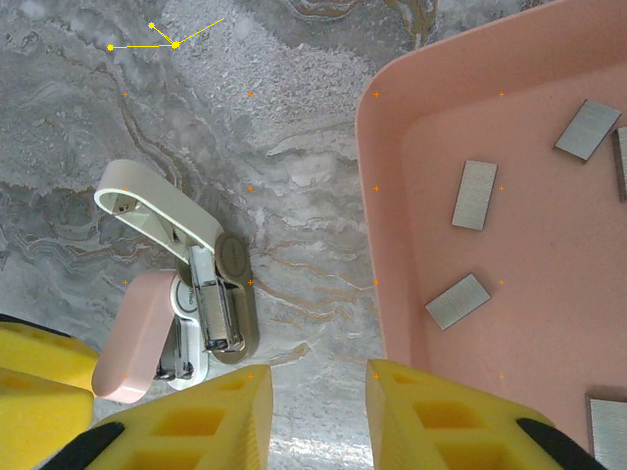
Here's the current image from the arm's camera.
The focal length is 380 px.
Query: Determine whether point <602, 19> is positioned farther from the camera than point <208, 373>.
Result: No
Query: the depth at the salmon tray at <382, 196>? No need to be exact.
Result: 14 cm
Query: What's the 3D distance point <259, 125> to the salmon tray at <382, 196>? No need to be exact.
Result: 9 cm
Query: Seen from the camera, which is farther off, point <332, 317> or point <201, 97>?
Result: Point <201, 97>
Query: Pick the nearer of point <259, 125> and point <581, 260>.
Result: Point <581, 260>
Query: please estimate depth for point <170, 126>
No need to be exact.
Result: 23 cm
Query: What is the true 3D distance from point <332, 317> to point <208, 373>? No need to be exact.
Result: 8 cm
